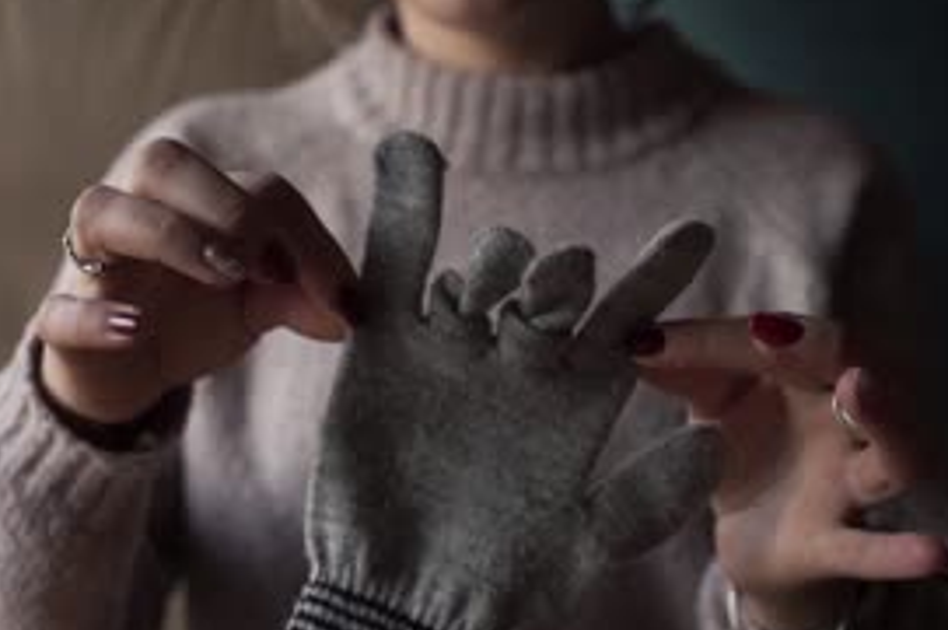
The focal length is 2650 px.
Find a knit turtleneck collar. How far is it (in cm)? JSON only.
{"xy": [529, 103], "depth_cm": 116.8}
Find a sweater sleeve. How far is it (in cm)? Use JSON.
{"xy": [33, 551], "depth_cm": 104.2}
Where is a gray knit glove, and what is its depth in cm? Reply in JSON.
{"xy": [470, 470], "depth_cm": 92.1}
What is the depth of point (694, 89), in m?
1.216
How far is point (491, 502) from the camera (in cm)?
92.1
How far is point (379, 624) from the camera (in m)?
0.911
